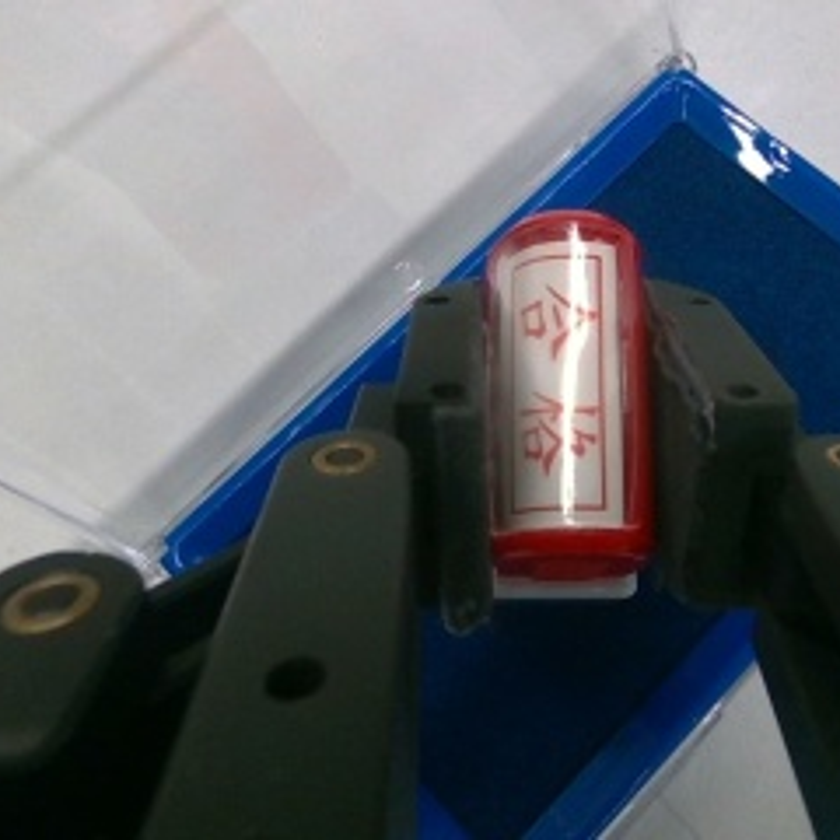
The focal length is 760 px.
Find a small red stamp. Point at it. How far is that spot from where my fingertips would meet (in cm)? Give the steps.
Where the fingertips would meet: pixel (541, 387), depth ≈ 10.8 cm
Small red stamp: pixel (568, 400), depth ≈ 10.0 cm
Ahead = object depth - fingertip depth = 10.0 - 10.8 = -0.8 cm
Right of the fingertips ≈ 0.3 cm
Down from the fingertips ≈ 0.2 cm
Total distance = √(ahead² + right² + down²) = √((-0.8)² + 0.3² + 0.2²) = 0.9 cm
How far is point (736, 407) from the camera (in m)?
0.08
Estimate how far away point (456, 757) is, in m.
0.12
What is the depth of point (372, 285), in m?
0.15
